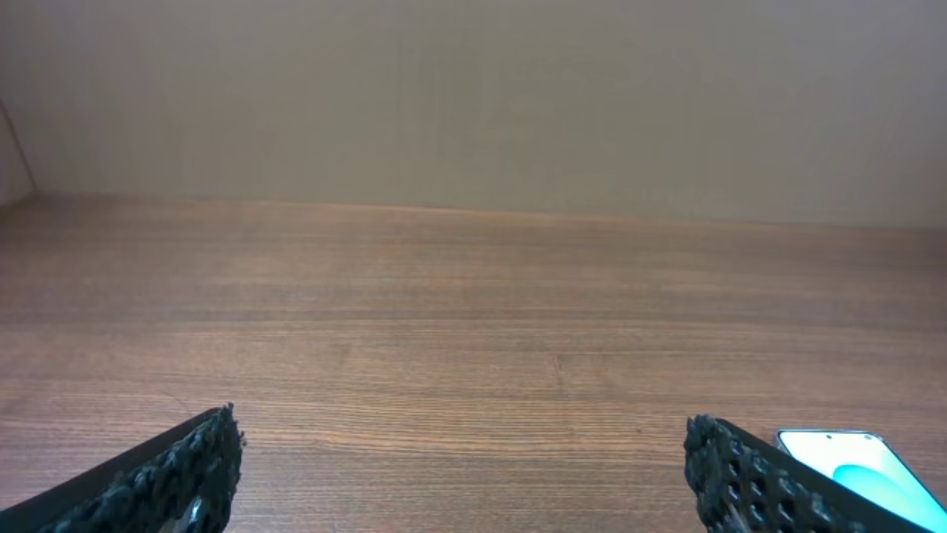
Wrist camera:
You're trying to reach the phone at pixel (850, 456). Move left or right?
Right.
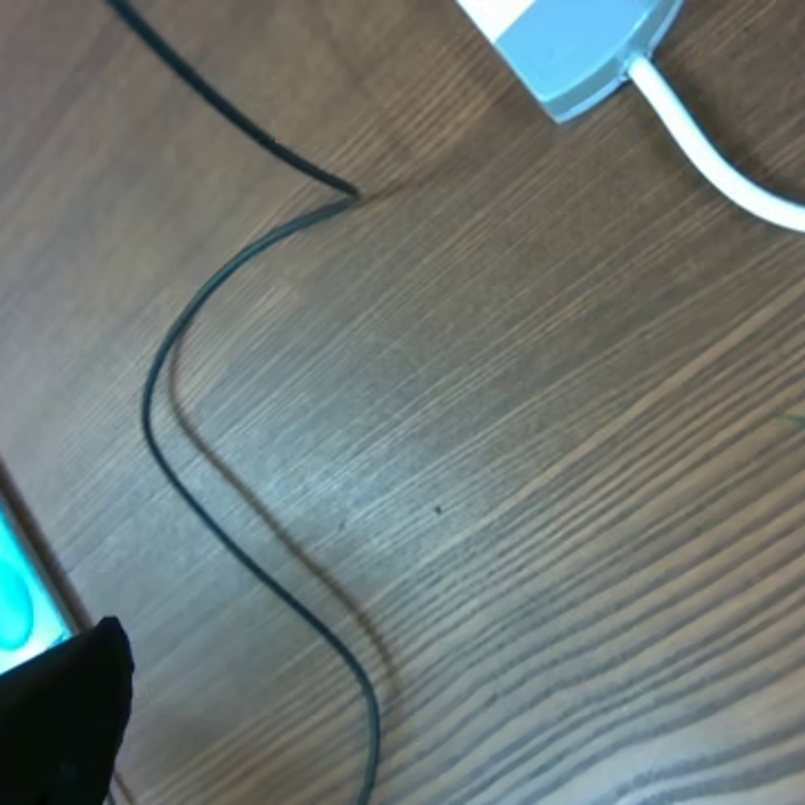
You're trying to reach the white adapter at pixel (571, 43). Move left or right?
Right.
